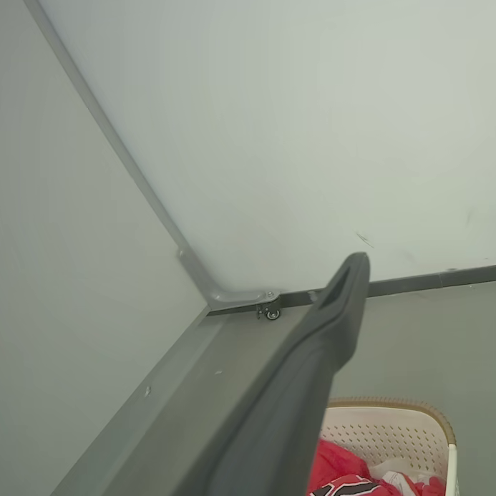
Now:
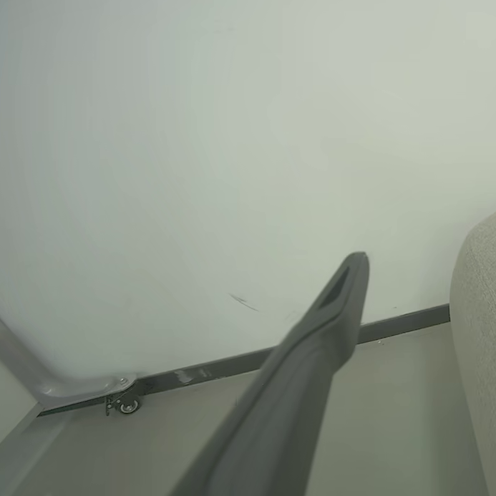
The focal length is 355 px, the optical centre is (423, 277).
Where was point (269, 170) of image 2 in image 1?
[404, 129]
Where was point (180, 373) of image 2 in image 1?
[311, 293]
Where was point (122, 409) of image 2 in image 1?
[268, 315]
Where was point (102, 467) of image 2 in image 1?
[257, 355]
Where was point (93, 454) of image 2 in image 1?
[248, 346]
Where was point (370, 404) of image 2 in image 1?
[466, 333]
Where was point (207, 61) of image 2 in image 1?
[368, 35]
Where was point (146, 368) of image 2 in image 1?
[286, 287]
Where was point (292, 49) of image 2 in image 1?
[438, 24]
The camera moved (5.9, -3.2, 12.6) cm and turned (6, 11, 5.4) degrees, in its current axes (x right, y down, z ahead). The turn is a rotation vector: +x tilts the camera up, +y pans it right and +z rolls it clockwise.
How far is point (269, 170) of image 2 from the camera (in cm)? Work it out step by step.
Same point in image 1: (404, 129)
Lens distortion: small
With the camera's turn undone = (404, 129) rotated by (-6, -11, -5.4) degrees = (324, 173)
Parallax in x = 324 - 269 = 55 px
Pixels from centre = 324 - 423 = -99 px
Depth = (focal length · move right - pixels from centre · move ahead) / parallax = (355 · 5.9 - (-99) · 12.6) / 55 = (2094.5 - (-1247.4)) / 55 = 3341.9 / 55 = 60.8 cm
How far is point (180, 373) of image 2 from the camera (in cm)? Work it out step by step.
Same point in image 1: (311, 293)
Lens distortion: too large to triangulate
Depth ≈ 79.5 cm
